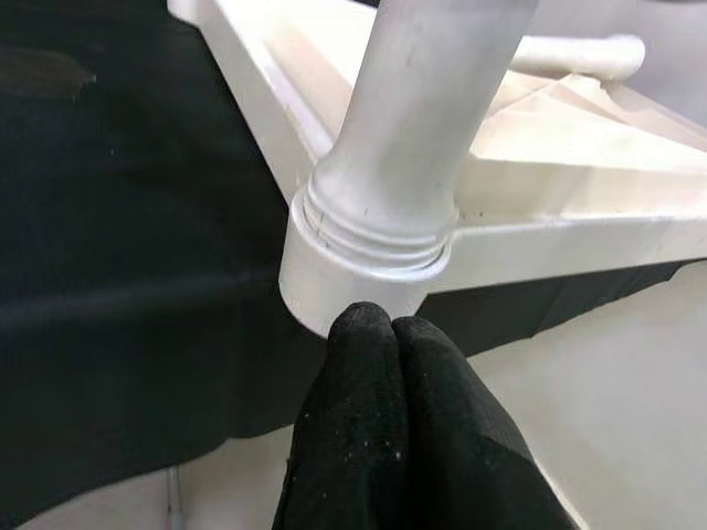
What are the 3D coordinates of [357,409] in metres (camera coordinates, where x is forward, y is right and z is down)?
(0.061, 0.000, 0.019)

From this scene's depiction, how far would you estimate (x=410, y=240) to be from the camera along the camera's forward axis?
146mm

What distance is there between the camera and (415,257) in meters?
0.15

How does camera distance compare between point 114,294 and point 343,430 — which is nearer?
point 343,430

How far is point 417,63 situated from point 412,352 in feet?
0.26

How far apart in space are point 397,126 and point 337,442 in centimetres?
9.4

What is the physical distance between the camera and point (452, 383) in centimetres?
6.8

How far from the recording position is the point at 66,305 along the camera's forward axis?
16.0 centimetres

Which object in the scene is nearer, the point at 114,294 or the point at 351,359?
the point at 351,359

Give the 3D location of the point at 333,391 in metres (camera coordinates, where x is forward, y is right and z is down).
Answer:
(0.065, -0.003, 0.018)

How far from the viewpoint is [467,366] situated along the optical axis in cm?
7.7

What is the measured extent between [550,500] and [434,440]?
16mm

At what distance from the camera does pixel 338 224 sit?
0.14 metres

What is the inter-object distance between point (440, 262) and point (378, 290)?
2.7cm

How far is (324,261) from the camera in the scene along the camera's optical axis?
0.15 m

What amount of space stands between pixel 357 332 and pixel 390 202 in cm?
7.2

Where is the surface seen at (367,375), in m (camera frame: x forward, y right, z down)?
(0.066, 0.002, 0.016)

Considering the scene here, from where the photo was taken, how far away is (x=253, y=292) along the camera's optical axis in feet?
0.63

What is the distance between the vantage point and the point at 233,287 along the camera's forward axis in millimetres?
187

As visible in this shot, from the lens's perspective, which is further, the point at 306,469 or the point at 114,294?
the point at 114,294

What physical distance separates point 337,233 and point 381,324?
67 millimetres
